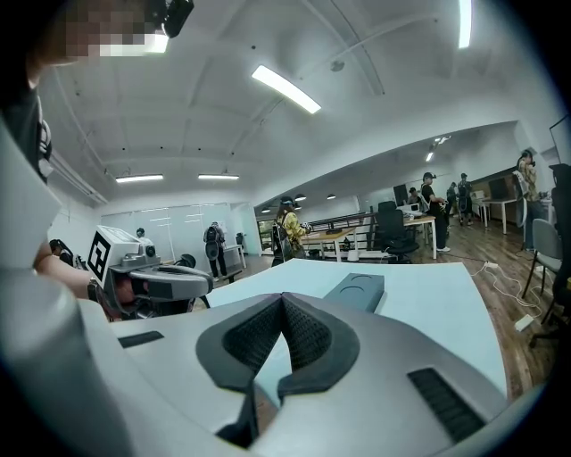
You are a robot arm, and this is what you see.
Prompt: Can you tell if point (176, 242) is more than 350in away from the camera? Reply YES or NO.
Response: NO

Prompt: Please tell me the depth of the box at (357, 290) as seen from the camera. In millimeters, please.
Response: It's 406mm away.

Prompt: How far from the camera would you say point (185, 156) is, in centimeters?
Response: Approximately 317cm.

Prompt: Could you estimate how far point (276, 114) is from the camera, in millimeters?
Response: About 2720mm.

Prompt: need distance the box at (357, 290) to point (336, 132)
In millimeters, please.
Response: 3501mm

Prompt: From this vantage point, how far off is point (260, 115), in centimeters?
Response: Estimated at 273cm.

